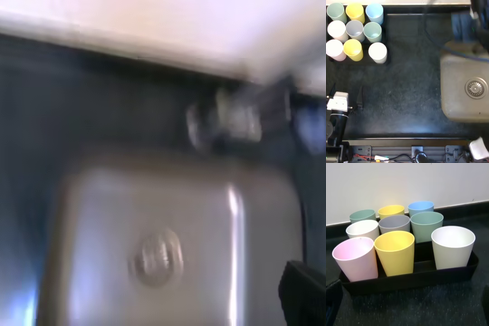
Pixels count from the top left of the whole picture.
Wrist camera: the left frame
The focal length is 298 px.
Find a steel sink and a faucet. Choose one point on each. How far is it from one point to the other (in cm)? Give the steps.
Steel sink: pixel (164, 253), depth ≈ 45.1 cm
Faucet: pixel (237, 118), depth ≈ 43.9 cm
Gap in the image plane ≈ 23.1 cm
Depth gap = 45.1 − 43.9 = 1.2 cm
Total distance = √(gap in the image plane² + depth gap²) = √(23.1² + 1.2²) = 23.1 cm
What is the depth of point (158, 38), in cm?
41.0
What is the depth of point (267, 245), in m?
0.49
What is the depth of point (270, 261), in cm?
48.6
